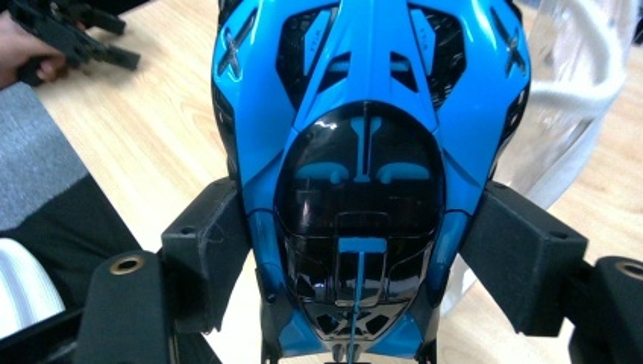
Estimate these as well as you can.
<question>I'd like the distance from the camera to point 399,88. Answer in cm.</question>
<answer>6 cm</answer>
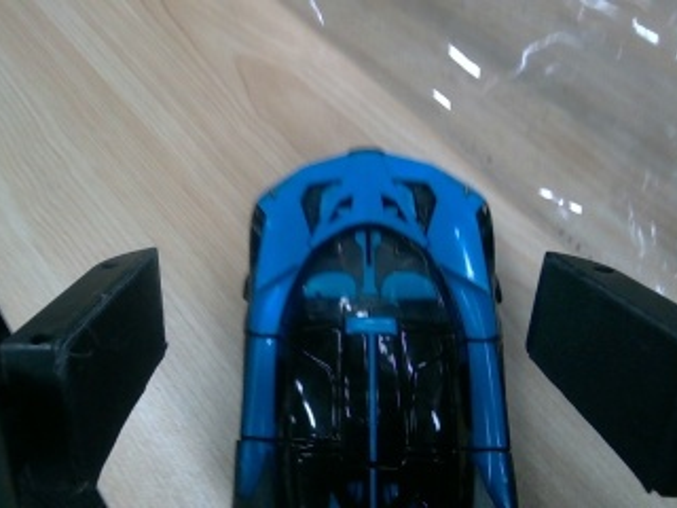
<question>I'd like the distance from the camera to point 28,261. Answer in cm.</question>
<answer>15 cm</answer>
